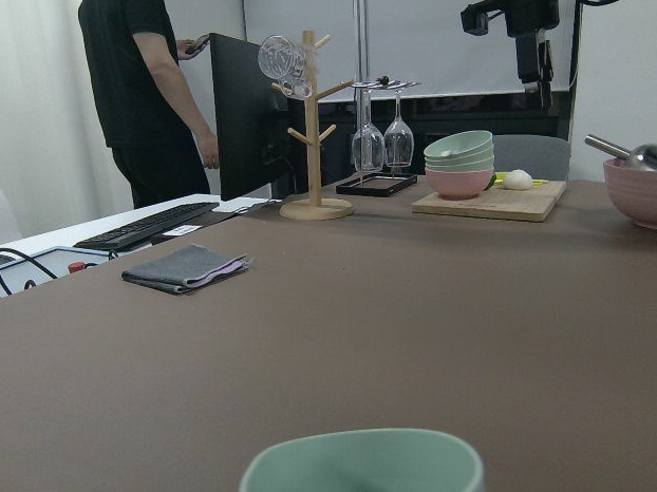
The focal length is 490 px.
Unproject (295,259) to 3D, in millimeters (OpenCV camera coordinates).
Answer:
(-48, 19, 702)

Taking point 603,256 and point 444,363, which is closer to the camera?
point 444,363

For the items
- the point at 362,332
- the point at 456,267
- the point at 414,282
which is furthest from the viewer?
the point at 456,267

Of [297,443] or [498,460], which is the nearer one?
[297,443]

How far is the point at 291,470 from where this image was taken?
0.165m

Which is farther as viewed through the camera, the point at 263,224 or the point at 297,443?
the point at 263,224

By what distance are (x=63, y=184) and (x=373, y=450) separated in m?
2.558

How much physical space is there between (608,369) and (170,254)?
55.4 centimetres

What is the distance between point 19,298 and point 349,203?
0.591 m

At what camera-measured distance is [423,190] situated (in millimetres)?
1161

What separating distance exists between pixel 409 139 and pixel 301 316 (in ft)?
2.614

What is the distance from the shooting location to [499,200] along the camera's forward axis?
0.942m

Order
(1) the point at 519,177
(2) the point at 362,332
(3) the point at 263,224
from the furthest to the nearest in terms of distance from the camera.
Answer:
(1) the point at 519,177 → (3) the point at 263,224 → (2) the point at 362,332

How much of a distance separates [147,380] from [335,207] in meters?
0.611

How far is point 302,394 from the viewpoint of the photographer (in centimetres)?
37.9

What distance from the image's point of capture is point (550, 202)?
90.3cm

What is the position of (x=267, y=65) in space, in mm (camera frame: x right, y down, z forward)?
(-103, -304, 833)

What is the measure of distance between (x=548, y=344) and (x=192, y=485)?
1.037 ft

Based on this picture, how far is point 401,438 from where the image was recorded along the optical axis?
17.1cm

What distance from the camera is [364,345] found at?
448 millimetres

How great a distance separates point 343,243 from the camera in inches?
30.20

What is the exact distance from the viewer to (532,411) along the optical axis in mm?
346

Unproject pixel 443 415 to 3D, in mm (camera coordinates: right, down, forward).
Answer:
(81, 120, 347)
